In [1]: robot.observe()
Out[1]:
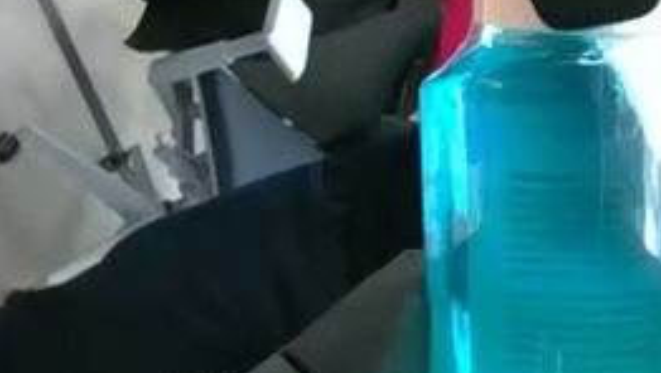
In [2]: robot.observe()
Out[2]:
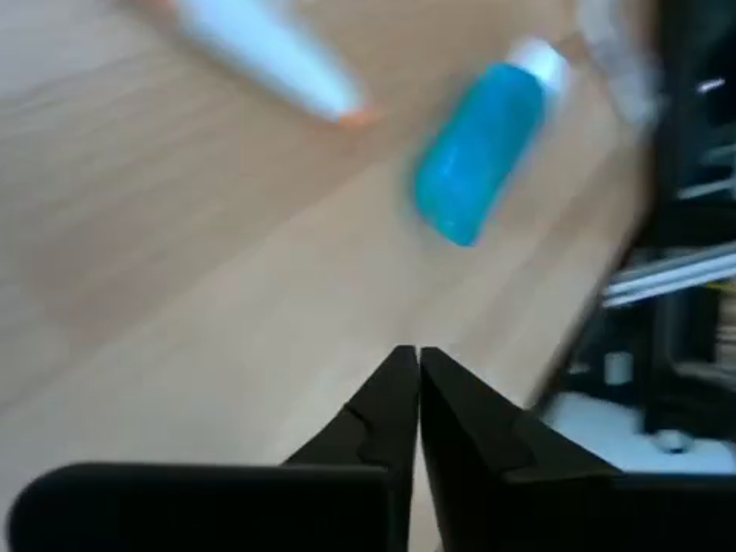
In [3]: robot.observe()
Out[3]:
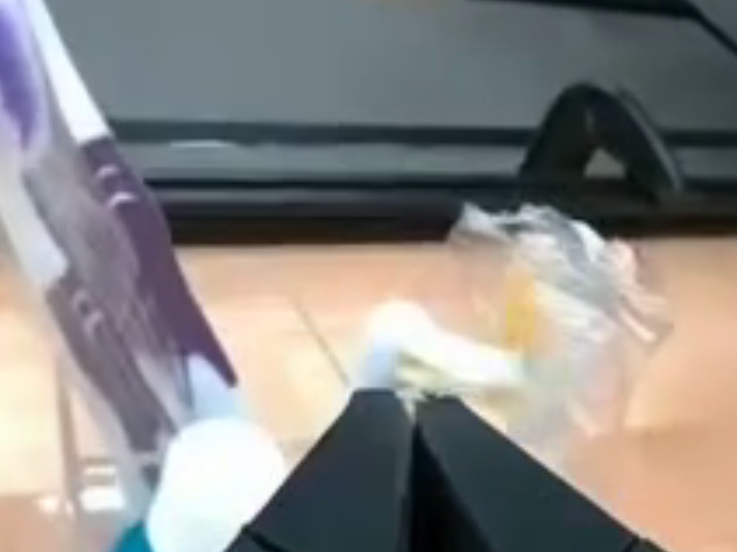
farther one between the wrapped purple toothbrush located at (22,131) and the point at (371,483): The wrapped purple toothbrush located at (22,131).
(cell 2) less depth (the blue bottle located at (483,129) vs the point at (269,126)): The point at (269,126).
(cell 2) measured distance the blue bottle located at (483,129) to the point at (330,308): 9.7 centimeters.
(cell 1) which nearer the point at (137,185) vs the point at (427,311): The point at (427,311).
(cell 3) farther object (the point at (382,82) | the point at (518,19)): The point at (518,19).
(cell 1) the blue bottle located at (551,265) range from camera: 8.8 centimeters.
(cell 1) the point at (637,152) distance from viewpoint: 8.5 centimeters.
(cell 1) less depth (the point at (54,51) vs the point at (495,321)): The point at (495,321).
